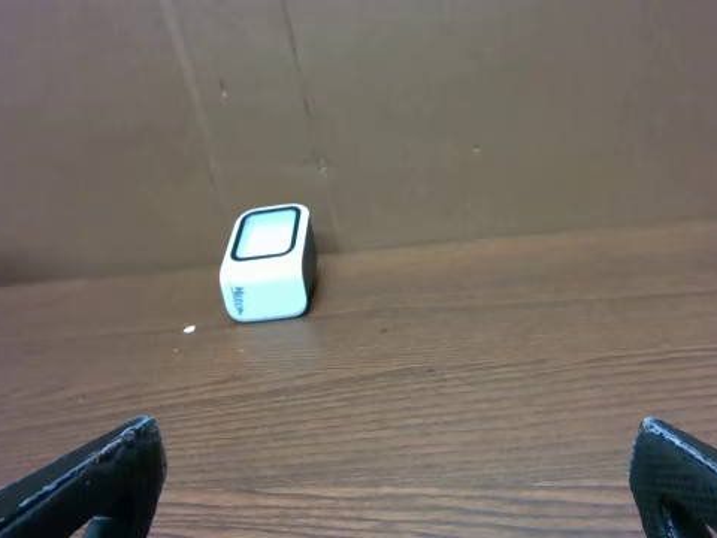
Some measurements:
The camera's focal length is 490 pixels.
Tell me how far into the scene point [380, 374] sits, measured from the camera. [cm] 41.2cm
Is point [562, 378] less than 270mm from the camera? no
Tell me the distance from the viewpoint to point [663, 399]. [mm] 321mm
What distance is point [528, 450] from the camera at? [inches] 12.1in
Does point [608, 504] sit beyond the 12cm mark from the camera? yes
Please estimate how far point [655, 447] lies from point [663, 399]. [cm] 29.4cm
